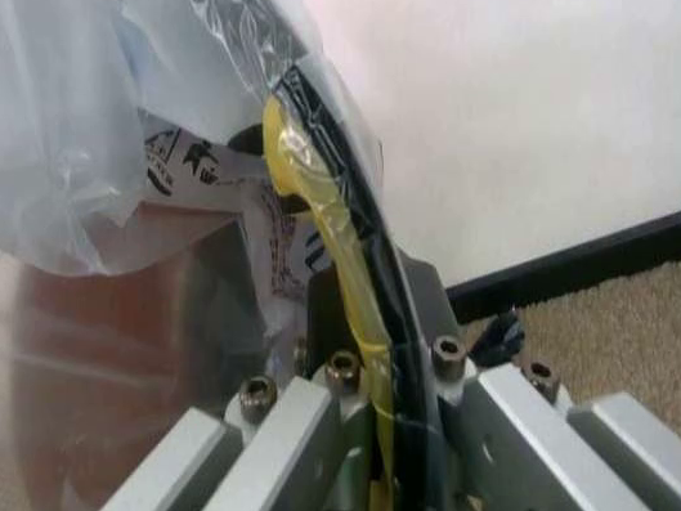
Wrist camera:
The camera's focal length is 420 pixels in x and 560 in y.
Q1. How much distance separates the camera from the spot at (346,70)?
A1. roughly 37.3cm

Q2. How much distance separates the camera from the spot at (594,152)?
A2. roughly 39.2cm

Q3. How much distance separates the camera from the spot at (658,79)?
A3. roughly 35.1cm

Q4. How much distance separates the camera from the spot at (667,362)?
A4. roughly 40.4cm

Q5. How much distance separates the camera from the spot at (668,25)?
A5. roughly 32.9cm

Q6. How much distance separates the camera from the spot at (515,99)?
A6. roughly 37.2cm

